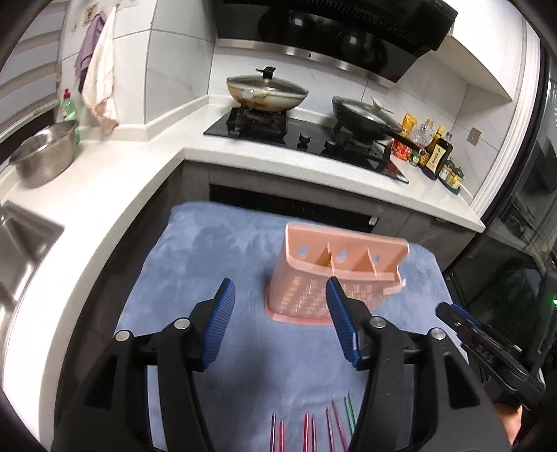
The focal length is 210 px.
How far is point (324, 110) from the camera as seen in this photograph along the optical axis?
0.980m

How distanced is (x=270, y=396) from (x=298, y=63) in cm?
118.6

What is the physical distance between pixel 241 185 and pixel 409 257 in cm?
52.4

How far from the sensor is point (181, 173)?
60.7cm

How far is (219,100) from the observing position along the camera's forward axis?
947 mm

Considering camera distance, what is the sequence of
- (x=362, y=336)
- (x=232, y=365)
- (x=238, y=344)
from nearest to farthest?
1. (x=362, y=336)
2. (x=232, y=365)
3. (x=238, y=344)

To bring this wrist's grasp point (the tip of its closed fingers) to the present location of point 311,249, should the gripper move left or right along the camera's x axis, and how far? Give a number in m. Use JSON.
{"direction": "right", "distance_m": 0.043}

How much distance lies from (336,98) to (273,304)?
862 mm

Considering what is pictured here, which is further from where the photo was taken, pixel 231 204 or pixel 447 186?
pixel 447 186

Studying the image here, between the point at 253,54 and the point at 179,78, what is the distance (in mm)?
431

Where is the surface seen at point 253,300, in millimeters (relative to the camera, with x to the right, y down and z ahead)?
(-41, 120, 326)

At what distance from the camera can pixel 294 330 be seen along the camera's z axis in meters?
0.303

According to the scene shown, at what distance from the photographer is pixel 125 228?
331 millimetres

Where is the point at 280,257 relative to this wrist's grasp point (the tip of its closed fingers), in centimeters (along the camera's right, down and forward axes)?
(0.2, 0.2, 12.3)

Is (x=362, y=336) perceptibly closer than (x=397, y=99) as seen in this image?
Yes

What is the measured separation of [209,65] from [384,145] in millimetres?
910

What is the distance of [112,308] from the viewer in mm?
311

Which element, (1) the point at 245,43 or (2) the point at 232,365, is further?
(1) the point at 245,43

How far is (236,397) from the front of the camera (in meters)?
0.210

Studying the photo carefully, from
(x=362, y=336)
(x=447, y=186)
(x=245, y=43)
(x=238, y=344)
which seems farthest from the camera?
(x=447, y=186)

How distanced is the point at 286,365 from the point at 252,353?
53mm

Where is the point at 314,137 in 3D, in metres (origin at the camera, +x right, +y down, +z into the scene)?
(0.140, -0.351, 0.792)

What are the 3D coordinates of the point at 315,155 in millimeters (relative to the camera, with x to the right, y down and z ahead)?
(116, -227, 661)

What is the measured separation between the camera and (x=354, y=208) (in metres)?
0.681

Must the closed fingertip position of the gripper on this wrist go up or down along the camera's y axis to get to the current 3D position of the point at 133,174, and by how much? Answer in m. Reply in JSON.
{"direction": "up", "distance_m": 0.154}

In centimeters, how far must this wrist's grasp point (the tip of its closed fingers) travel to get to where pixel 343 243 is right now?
17.1

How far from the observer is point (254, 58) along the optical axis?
80.8 centimetres
